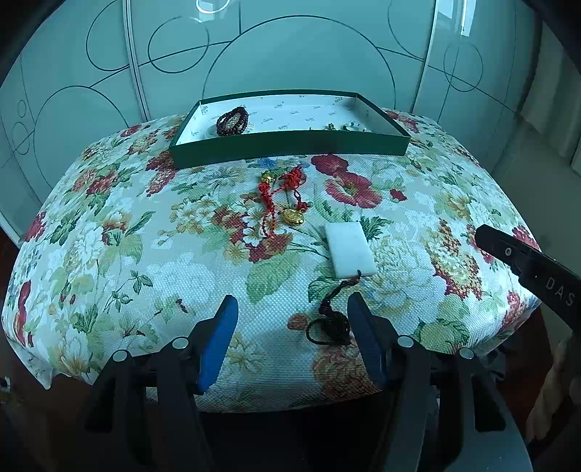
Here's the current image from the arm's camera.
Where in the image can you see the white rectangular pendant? x=349, y=249
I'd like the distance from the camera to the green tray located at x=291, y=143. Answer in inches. 10.1 inches.
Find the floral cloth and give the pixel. x=145, y=254
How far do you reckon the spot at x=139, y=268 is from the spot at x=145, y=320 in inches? 2.1 inches.
